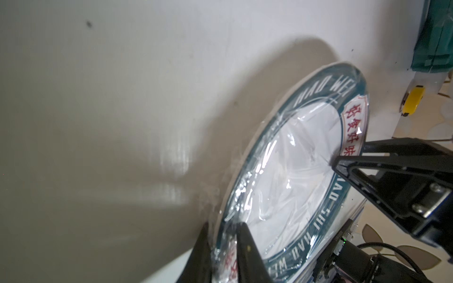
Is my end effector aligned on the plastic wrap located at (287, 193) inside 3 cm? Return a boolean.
false
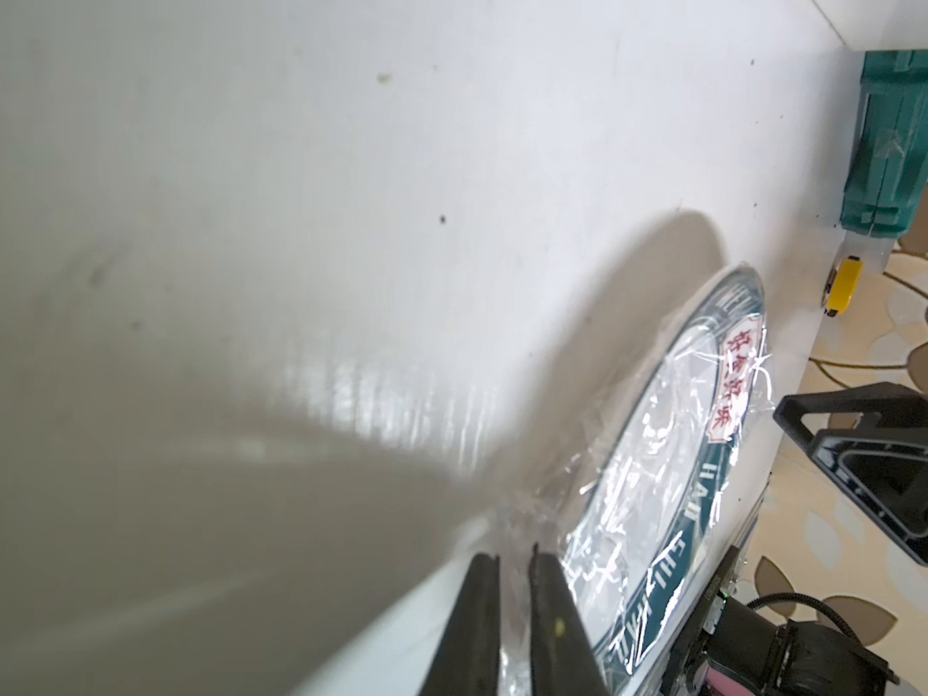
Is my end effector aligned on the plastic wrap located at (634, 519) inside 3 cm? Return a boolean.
false
